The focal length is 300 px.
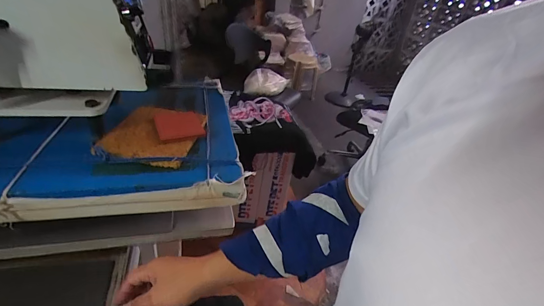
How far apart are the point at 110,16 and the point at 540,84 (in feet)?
1.516

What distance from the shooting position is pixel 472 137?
163 mm

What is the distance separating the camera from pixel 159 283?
37.7cm

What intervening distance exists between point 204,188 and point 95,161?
16.4cm

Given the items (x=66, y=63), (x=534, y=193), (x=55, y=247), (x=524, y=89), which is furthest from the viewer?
(x=55, y=247)

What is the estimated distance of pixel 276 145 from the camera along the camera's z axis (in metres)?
1.426

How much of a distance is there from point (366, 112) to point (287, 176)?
921mm

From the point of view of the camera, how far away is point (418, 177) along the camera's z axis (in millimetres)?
184

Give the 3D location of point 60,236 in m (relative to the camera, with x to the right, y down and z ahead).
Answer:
(-0.346, 0.137, 0.491)

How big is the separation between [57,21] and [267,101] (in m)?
1.255

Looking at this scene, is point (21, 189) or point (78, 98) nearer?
point (21, 189)

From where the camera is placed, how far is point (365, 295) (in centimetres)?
20.2

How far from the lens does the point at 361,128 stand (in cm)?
200.1

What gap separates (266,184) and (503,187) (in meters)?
1.489

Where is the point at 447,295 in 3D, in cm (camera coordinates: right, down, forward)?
(8.9, 7.2, 15.1)

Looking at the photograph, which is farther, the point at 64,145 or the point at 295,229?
the point at 64,145

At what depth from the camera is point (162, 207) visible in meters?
0.455

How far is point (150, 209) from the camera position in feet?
1.486

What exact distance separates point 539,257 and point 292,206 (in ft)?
0.938

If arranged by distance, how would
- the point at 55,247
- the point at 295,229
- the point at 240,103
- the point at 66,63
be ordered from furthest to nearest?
the point at 240,103 > the point at 55,247 > the point at 66,63 > the point at 295,229

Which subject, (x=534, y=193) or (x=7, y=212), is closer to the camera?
(x=534, y=193)

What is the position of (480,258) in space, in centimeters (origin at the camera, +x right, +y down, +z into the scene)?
(9.7, 5.0, 14.0)

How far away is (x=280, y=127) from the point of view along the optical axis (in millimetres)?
1456
